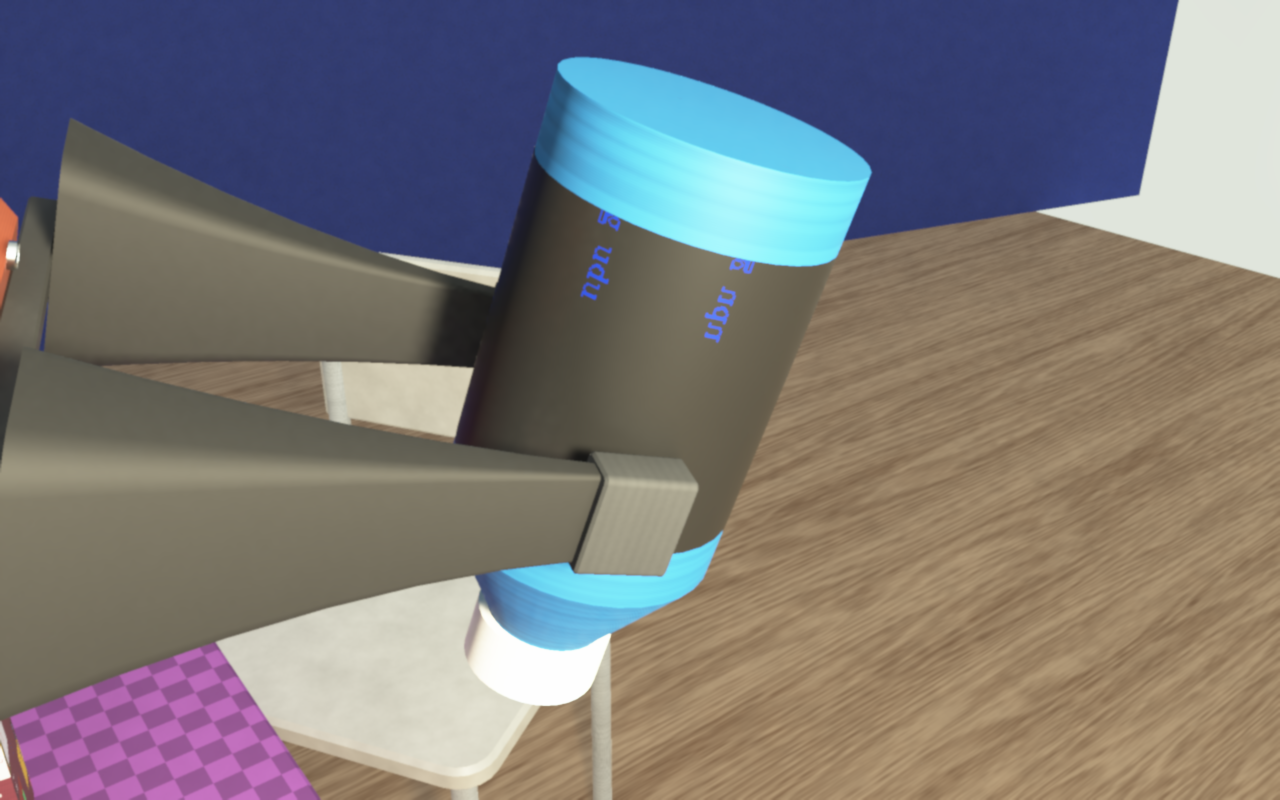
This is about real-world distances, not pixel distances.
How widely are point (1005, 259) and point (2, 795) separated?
3912 millimetres

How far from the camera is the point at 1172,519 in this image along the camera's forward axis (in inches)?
96.57

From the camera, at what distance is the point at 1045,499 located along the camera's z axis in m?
2.526

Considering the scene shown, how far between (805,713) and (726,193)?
1834 mm

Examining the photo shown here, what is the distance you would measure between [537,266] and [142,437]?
0.074 m

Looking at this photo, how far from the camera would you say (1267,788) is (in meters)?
1.753

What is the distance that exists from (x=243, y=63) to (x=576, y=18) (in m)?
0.978

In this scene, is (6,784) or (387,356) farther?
(6,784)

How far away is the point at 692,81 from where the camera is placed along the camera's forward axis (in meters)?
0.221

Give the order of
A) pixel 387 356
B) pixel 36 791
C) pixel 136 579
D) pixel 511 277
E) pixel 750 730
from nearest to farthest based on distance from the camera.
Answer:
pixel 136 579
pixel 511 277
pixel 387 356
pixel 36 791
pixel 750 730

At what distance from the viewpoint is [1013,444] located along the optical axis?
2.758 m

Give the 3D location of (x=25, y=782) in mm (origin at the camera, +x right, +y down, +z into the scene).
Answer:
(-278, 173, 510)

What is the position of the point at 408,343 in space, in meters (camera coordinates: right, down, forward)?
(-0.048, -0.012, 0.236)

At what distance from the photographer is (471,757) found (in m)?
1.174

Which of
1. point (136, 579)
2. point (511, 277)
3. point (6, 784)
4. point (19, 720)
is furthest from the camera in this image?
point (19, 720)

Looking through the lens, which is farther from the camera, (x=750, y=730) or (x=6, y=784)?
(x=750, y=730)

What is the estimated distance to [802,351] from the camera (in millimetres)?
3260

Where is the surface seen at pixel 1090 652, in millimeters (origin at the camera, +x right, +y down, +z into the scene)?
(818, 459, 2047)

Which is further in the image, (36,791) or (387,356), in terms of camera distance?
(36,791)

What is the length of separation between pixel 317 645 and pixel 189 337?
3.922 ft

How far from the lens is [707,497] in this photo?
8.14 inches

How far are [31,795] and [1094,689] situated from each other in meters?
1.820

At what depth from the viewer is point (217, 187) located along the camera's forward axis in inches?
124.65
